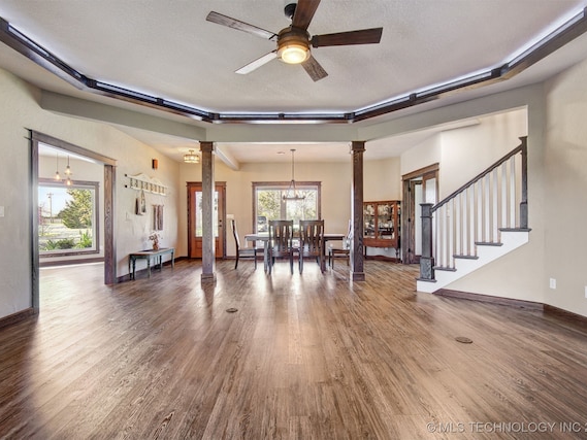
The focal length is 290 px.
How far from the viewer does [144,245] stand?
585 centimetres

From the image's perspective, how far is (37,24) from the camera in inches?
94.1

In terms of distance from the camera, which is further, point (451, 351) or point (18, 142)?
point (18, 142)

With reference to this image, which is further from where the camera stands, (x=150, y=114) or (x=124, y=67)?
(x=150, y=114)

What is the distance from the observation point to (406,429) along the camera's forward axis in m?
1.51

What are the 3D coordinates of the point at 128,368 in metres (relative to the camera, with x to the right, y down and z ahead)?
(-1.19, 1.07, 2.08)

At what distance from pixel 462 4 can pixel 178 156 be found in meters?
6.25

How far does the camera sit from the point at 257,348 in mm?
2418

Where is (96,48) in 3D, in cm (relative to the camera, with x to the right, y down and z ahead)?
(-189, -164, 276)

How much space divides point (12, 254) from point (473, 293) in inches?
218

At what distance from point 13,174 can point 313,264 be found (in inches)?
213

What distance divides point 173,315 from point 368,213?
18.4 feet

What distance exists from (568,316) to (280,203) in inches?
239

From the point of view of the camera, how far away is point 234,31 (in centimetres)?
254

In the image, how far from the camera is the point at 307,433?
146cm

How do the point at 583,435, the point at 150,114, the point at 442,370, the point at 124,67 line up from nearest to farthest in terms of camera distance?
1. the point at 583,435
2. the point at 442,370
3. the point at 124,67
4. the point at 150,114

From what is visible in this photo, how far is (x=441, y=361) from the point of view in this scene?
2.24m

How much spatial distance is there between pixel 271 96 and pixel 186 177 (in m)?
4.81

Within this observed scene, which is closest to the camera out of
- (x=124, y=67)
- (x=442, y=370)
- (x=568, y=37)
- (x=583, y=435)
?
(x=583, y=435)

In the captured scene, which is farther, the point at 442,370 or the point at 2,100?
the point at 2,100

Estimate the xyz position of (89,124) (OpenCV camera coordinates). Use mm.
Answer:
(-3006, -1410, 4233)

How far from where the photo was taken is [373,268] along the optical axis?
6.34 metres

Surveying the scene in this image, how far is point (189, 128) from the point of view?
4.86 meters
